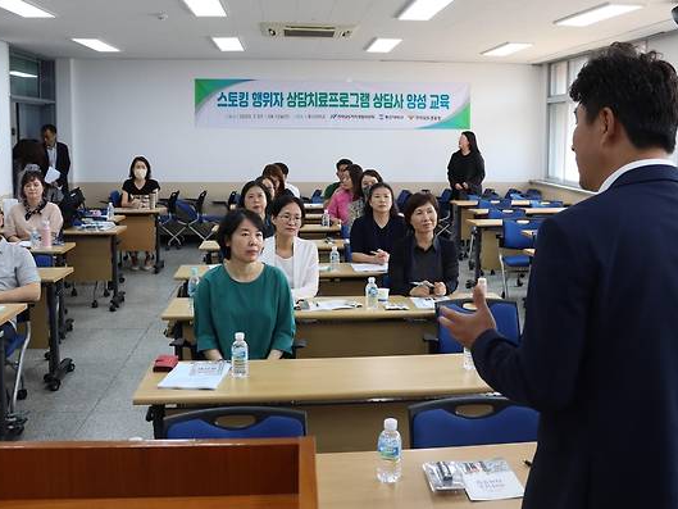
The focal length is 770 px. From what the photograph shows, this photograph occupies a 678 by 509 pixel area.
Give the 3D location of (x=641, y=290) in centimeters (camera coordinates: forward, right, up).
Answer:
(136, 53, -6)

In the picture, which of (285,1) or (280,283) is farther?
(285,1)

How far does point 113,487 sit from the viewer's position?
1313mm

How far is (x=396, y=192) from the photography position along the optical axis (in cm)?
1407

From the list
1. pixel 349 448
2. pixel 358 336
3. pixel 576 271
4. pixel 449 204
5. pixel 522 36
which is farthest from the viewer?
pixel 449 204

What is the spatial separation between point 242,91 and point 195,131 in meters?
1.09

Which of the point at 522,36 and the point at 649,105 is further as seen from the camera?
the point at 522,36

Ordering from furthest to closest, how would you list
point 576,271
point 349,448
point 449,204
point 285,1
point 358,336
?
point 449,204 > point 285,1 > point 358,336 > point 349,448 > point 576,271

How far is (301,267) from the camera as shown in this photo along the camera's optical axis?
532 centimetres

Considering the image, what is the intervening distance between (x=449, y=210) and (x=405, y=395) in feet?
31.8

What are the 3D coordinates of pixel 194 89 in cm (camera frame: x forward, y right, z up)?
(1355, -253, 289)

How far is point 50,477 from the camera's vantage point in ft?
4.28

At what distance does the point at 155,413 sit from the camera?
10.6ft

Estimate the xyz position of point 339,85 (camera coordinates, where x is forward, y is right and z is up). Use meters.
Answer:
(13.63, 0.00, 2.98)

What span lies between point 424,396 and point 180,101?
37.0ft

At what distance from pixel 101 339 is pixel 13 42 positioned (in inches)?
241

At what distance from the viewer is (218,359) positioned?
3888 millimetres

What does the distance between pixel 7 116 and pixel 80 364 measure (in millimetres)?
6023

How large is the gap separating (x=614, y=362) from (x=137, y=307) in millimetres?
7441

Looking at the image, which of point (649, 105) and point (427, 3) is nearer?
point (649, 105)

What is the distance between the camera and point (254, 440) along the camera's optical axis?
1.35 m

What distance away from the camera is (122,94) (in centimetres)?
1349

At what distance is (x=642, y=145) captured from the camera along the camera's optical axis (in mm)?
1432
